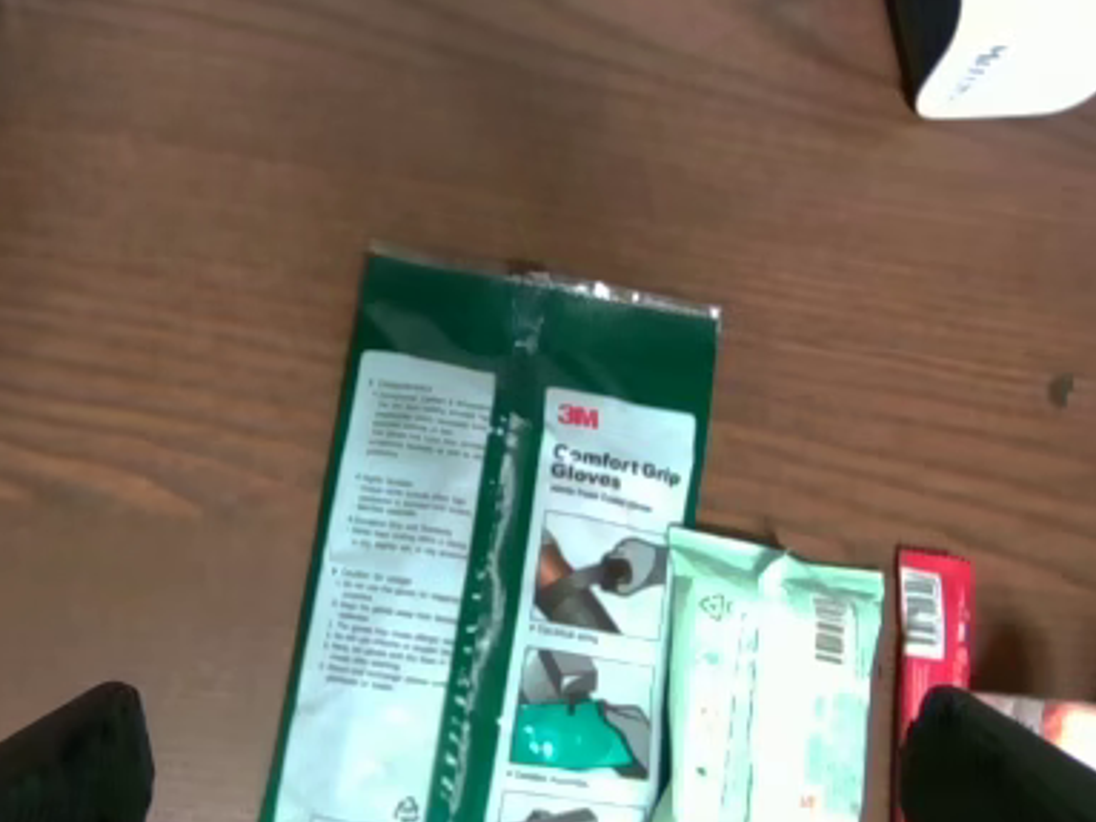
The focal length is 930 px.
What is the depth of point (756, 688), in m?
0.320
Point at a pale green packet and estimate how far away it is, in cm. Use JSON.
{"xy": [776, 617], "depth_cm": 32.9}
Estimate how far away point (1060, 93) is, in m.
0.399
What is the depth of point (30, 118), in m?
0.358
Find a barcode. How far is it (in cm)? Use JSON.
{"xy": [922, 591], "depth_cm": 35.3}
